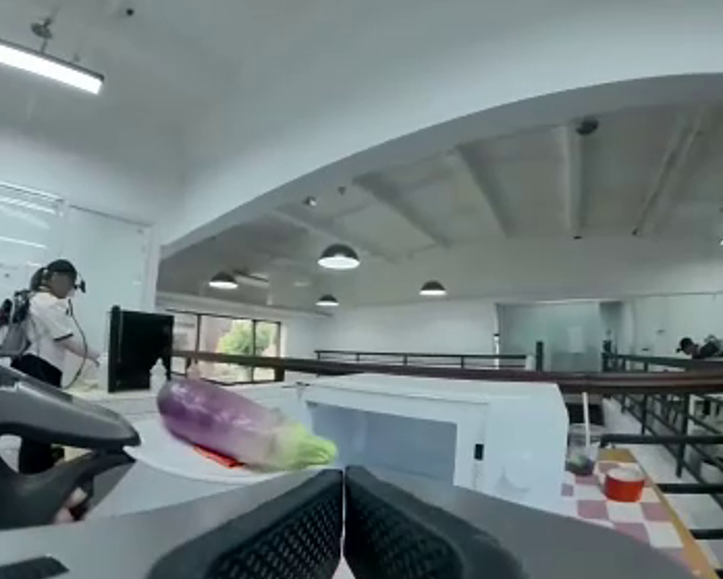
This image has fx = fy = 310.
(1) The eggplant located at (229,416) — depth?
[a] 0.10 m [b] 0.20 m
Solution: b
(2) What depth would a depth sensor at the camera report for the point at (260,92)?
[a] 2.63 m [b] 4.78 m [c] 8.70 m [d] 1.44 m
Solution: a
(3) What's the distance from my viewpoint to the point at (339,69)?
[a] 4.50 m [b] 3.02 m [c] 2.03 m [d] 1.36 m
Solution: c
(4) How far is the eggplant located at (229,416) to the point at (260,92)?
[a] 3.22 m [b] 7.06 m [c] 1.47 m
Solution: a
